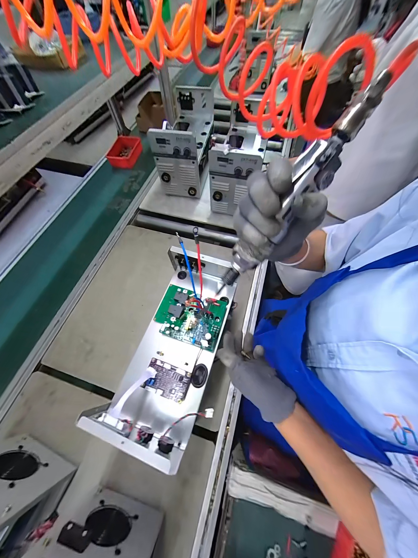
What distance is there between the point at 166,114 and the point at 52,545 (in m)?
1.570

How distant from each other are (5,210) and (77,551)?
45.74 inches

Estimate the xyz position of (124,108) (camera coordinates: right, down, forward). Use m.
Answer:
(-0.645, -1.304, 1.409)

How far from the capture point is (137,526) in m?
0.377

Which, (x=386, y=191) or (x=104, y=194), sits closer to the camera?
(x=386, y=191)

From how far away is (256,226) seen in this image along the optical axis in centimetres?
19.6

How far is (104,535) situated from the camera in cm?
33.9

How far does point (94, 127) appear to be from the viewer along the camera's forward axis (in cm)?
109.0

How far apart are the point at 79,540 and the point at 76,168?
1.399 meters

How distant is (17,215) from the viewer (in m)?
0.884

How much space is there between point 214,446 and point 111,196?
109.2 cm

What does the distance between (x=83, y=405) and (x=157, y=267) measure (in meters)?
0.492

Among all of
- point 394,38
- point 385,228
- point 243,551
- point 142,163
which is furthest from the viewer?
point 142,163

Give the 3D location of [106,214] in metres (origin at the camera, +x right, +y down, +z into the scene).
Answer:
(-0.484, -0.303, 0.865)

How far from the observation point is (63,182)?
973mm

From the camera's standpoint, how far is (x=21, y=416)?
534 mm

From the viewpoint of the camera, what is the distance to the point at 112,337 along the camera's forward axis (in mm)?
616

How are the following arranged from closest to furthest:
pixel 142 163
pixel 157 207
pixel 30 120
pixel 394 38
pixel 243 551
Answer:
pixel 394 38
pixel 243 551
pixel 30 120
pixel 157 207
pixel 142 163

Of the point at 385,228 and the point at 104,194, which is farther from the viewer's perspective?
the point at 104,194

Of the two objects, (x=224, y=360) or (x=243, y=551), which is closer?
(x=224, y=360)

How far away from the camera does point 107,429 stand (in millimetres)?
288

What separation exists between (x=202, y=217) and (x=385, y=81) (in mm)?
717

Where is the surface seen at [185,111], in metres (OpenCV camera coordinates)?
(-0.110, -0.798, 0.877)
